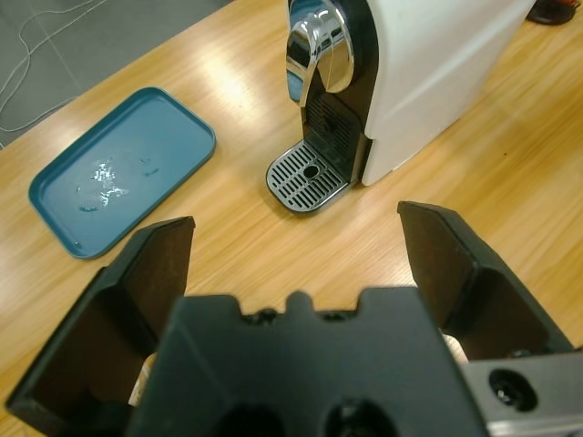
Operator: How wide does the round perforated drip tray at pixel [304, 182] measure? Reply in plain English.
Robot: Roughly 0.082 m.
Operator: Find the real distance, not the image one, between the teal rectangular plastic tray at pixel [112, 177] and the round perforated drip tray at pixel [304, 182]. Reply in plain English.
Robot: They're about 0.265 m apart.
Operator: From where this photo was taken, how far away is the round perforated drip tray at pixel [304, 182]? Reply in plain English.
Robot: Looks like 0.318 m.
